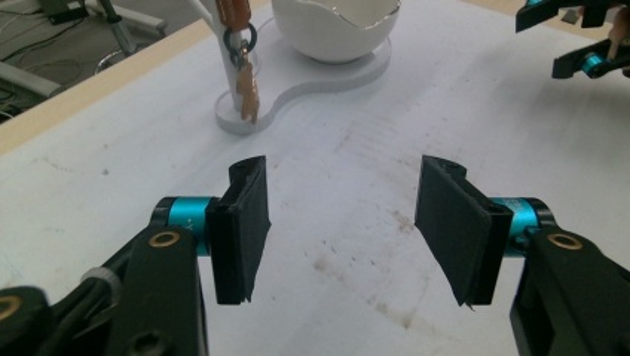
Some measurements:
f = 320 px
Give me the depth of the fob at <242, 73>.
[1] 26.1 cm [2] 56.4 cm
1
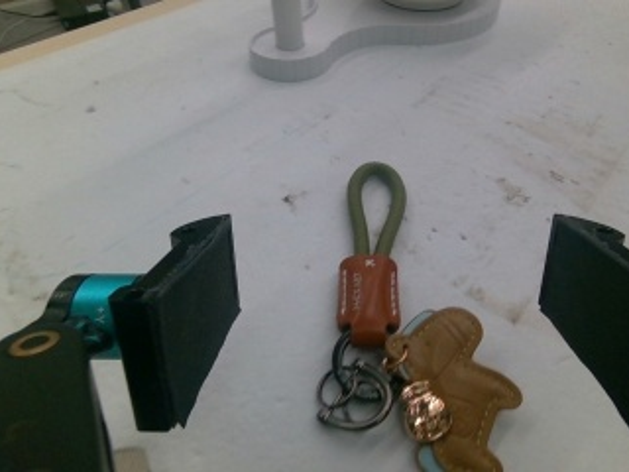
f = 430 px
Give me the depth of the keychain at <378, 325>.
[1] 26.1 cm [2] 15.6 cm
2
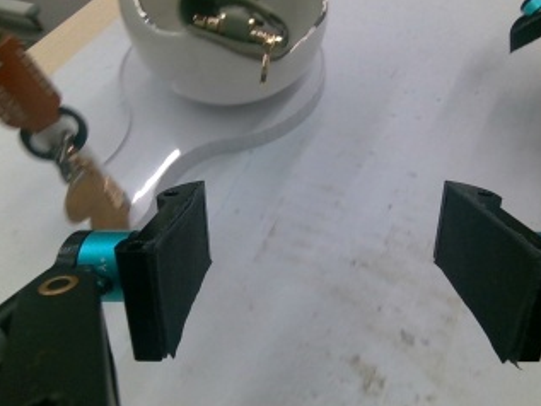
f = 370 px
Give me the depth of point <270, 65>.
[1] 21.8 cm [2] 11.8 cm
1
